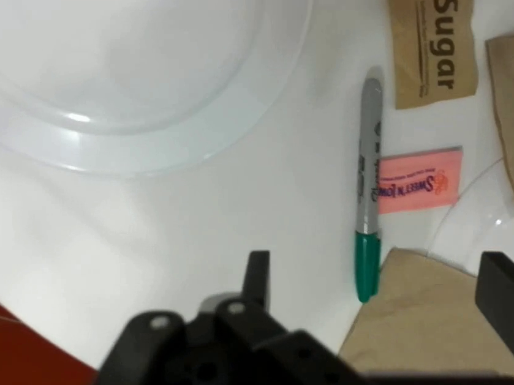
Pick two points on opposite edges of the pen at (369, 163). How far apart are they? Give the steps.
Real span ≈ 13.7 cm
Opposite edges: (365, 302), (373, 78)
Span in pixels = √((373 − 365)² + (302 − 78)²) = 224 px
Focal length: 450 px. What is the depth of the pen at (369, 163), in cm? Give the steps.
Distance from the camera = focal length × real span ÷ span in pixels = 450 × 13.7 ÷ 224 = 27.5 cm
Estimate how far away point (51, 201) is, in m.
0.229
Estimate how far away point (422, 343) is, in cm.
31.3
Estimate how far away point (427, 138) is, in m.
0.257
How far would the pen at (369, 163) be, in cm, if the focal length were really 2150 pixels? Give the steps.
Distance from the camera = focal length × real span ÷ span in pixels = 2150 × 13.7 ÷ 224 = 131.5 cm
